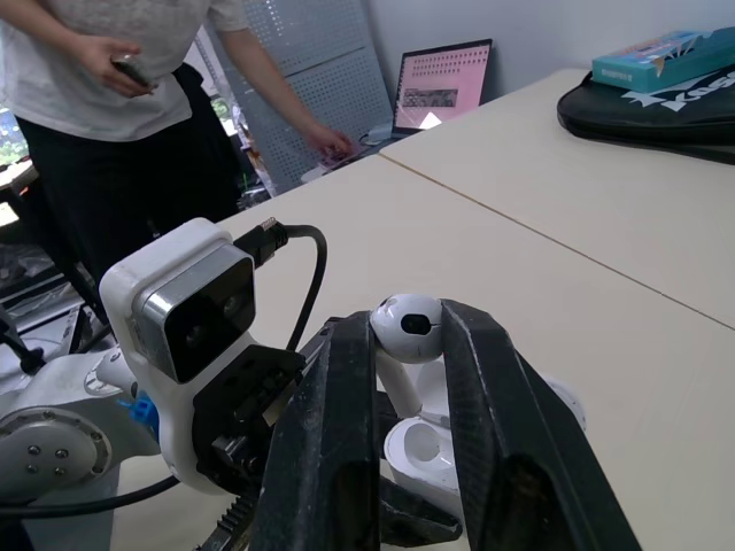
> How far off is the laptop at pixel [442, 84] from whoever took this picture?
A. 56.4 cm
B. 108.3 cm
B
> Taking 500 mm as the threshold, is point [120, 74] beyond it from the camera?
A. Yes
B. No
A
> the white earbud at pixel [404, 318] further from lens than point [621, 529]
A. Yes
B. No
A
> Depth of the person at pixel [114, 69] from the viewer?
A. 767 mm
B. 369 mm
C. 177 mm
A
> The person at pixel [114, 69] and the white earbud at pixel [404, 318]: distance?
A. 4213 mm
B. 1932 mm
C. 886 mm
C
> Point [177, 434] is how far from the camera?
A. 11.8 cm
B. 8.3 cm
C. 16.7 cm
C
